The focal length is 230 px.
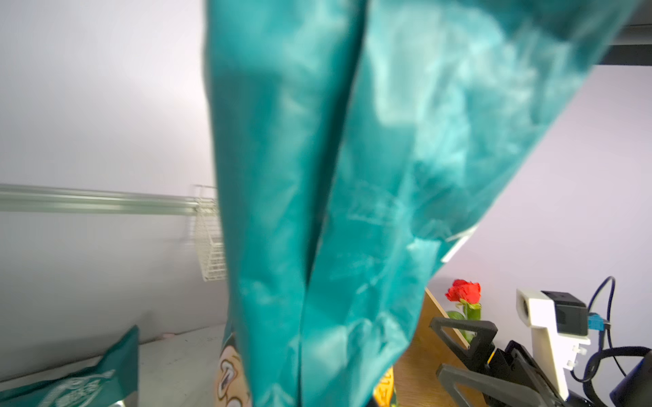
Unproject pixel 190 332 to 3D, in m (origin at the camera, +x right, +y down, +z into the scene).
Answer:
(-0.389, 0.366, 0.672)

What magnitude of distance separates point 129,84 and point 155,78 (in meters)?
0.040

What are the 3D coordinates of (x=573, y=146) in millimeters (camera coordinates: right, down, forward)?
(591, -118, 535)

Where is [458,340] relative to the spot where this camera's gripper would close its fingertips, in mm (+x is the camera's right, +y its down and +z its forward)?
(197, 140, 235)

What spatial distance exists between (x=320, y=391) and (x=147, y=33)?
0.523 m

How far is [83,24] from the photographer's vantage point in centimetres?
33.4

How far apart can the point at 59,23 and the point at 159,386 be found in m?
0.684

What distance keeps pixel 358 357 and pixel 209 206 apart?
0.532 meters

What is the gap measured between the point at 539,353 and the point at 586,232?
1.506 ft

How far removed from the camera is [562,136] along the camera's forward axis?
1.794 ft

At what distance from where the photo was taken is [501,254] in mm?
607

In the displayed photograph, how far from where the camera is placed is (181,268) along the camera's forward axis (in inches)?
22.12

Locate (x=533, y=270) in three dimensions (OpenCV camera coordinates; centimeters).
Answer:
(52.6, 16.5, 56.7)

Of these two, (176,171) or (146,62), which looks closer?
(146,62)

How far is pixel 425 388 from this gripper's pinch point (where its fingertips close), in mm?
396

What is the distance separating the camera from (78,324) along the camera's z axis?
0.491 m

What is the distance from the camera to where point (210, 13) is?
4.1 centimetres

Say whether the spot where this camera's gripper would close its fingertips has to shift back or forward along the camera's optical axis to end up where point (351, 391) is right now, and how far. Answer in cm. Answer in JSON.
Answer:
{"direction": "back", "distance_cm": 3.5}

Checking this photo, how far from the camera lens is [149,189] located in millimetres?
460

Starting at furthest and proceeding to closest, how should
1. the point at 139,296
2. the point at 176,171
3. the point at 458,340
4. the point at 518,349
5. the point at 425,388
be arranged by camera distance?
the point at 139,296 → the point at 176,171 → the point at 425,388 → the point at 458,340 → the point at 518,349

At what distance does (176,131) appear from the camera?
0.447 metres

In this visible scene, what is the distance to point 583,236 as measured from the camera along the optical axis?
0.518 m

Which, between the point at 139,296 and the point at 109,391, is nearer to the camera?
the point at 109,391

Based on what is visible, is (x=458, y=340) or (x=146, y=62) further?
(x=146, y=62)

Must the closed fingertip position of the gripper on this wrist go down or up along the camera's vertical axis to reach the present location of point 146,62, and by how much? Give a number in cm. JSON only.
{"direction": "up", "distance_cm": 27.0}

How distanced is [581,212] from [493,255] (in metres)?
0.199

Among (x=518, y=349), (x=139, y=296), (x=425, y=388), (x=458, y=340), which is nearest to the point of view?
(x=518, y=349)
